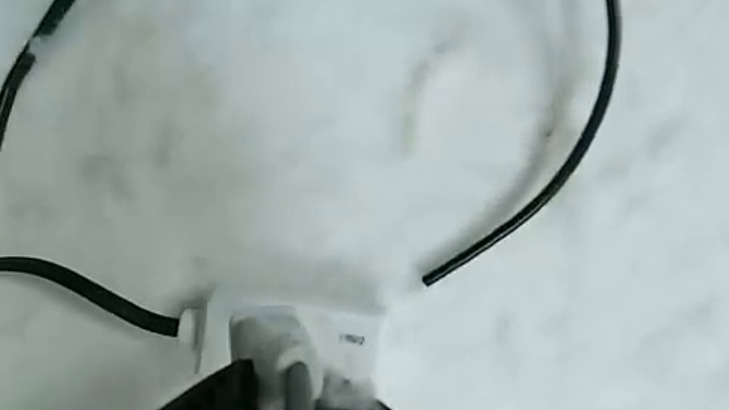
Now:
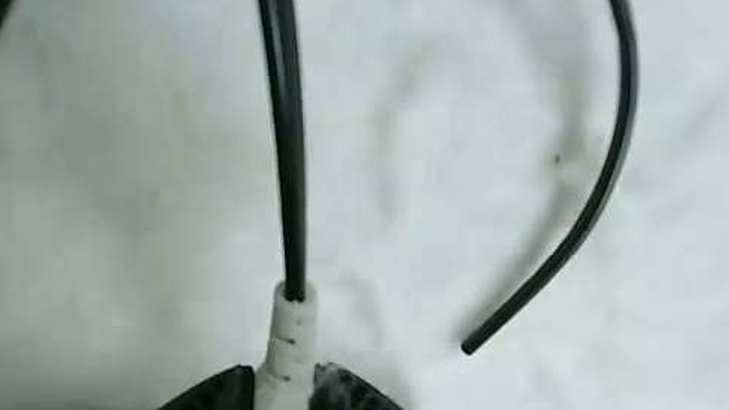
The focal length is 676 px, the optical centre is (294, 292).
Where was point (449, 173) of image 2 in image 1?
[456, 124]
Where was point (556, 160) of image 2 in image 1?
[544, 135]
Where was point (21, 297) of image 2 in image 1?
[64, 140]
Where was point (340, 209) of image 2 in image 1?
[361, 132]
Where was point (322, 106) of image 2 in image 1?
[370, 45]
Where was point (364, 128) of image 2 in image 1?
[398, 71]
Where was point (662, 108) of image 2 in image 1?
[632, 113]
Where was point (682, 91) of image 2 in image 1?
[649, 104]
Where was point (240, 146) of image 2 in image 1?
[295, 60]
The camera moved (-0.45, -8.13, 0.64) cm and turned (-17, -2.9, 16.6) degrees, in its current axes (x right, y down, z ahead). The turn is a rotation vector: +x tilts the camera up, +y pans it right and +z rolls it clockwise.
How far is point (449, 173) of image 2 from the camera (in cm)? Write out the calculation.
Match in image 1: (456, 124)
Lens distortion: small
With the camera's turn undone = (456, 124) rotated by (17, 2.9, -16.6) degrees = (423, -169)
Shift in y = -169 − 173 = -342 px
Pixels from centre = -169 − 292 = -461 px
Depth = (focal length × move down − pixels from centre × move ahead) ÷ shift = (676 × (-8.13) − (-461) × 0.64) ÷ (-342) = (-5495.88 − (-295.04)) ÷ (-342) = -5200.84 ÷ (-342) = 15.2 cm
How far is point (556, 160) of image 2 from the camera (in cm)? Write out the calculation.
Match in image 1: (544, 135)
Lens distortion: small
With the camera's turn undone = (544, 135) rotated by (17, 2.9, -16.6) degrees = (526, -189)
Shift in y = -189 − 160 = -349 px
Pixels from centre = -189 − 292 = -481 px
Depth = (focal length × move down − pixels from centre × move ahead) ÷ shift = (676 × (-8.13) − (-481) × 0.64) ÷ (-349) = (-5495.88 − (-307.84)) ÷ (-349) = -5188.04 ÷ (-349) = 14.9 cm
